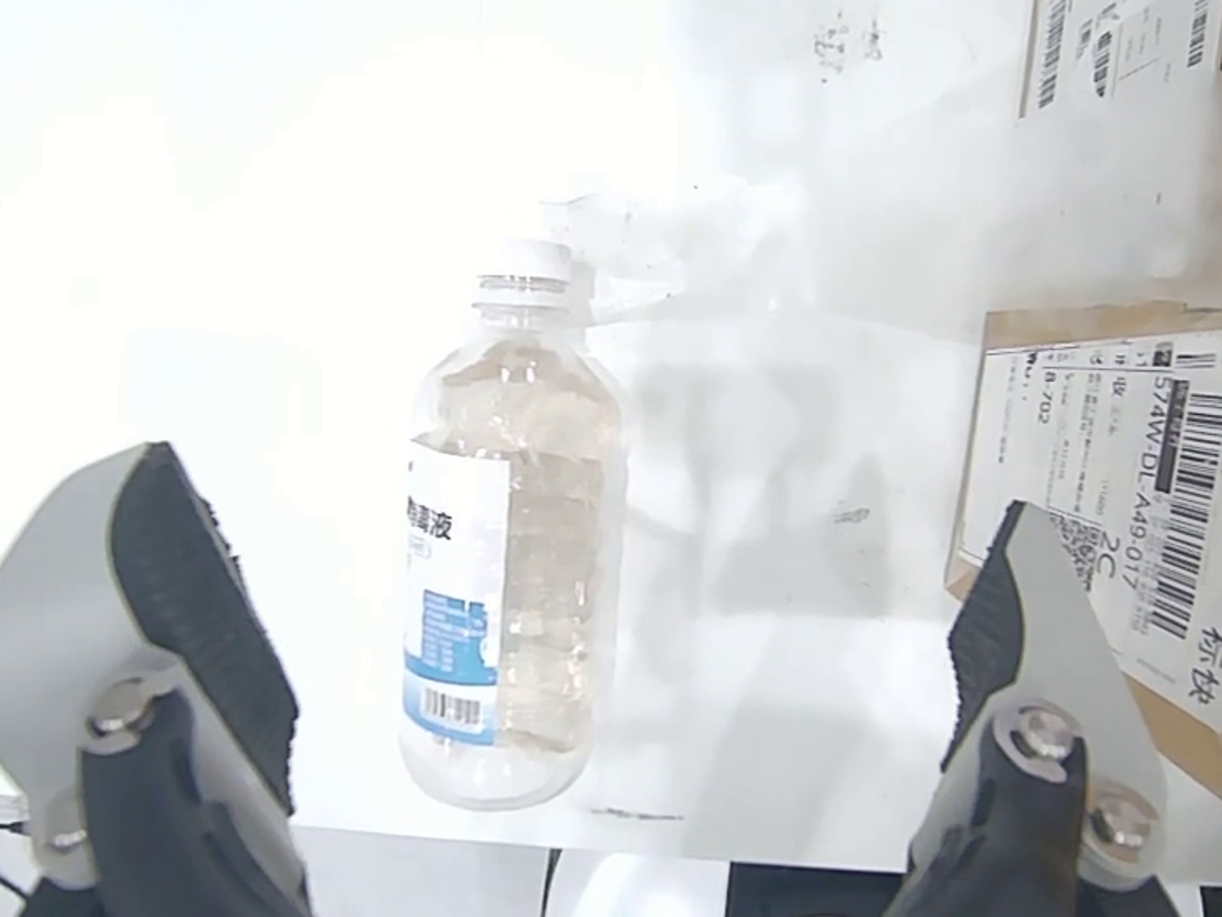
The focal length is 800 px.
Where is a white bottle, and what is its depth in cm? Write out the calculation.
Pixel: (517, 454)
Edges: (506, 808), (522, 240)
Apparent size = sqrt((522 - 506)**2 + (808 - 240)**2) = 568 px
Real size ~ 18.2 cm
Distance from the camera = focal length * real size / apparent size = 800 * 18.2 / 568 = 25.6 cm
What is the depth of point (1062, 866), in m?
0.071
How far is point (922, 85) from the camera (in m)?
0.276
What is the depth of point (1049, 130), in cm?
26.2
